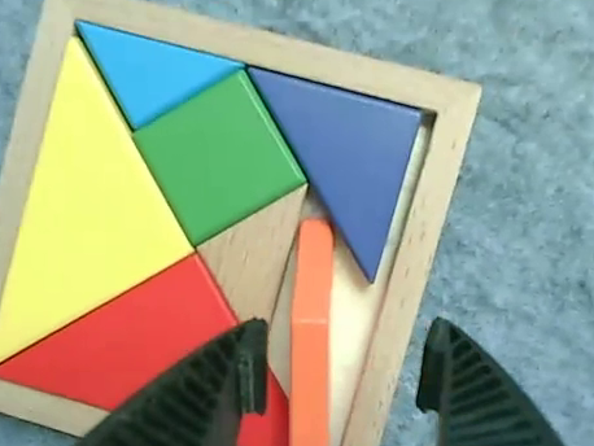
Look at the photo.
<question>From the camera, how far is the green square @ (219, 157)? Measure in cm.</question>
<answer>16.1 centimetres.</answer>
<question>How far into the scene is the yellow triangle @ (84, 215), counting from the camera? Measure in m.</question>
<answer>0.166 metres.</answer>
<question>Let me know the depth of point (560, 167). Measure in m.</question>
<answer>0.157 metres.</answer>
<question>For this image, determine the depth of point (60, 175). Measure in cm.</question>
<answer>16.7 centimetres.</answer>
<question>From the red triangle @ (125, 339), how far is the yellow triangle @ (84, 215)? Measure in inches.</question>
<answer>1.4 inches.</answer>
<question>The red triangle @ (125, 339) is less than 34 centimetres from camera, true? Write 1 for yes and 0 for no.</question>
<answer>1</answer>
